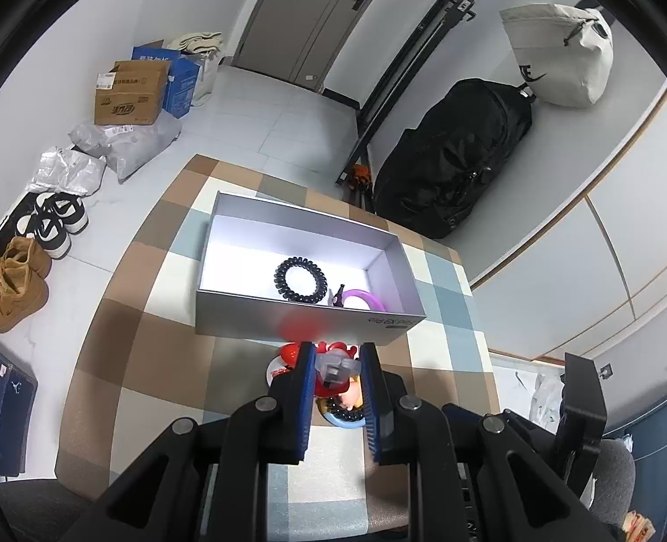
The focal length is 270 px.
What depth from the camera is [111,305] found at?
16.1 cm

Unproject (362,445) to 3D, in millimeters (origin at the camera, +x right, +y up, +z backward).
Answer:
(24, -141, -189)

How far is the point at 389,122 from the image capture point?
1249 mm

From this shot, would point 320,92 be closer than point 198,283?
No

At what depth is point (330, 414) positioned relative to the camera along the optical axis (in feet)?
0.604

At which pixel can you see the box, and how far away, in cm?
(309,324), 19.6 cm

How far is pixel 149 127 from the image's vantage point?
726mm

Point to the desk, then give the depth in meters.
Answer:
(128, 337), 0.156 meters

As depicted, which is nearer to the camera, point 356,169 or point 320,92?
point 356,169

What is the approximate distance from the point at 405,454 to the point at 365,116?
7.356ft

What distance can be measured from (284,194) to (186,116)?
46.95 inches

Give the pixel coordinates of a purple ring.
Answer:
[362,300]

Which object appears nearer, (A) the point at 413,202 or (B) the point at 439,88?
(A) the point at 413,202

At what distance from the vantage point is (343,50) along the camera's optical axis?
1.720 meters

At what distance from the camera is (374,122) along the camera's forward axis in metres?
0.948

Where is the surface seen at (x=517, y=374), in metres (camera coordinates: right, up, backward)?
(0.856, -0.469, -0.994)

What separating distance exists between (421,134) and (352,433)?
1.993 feet

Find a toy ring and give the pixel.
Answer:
[333,367]

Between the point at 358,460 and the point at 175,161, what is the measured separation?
108.6cm

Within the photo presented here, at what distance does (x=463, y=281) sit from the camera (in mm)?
401

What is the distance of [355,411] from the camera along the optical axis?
19.0 centimetres
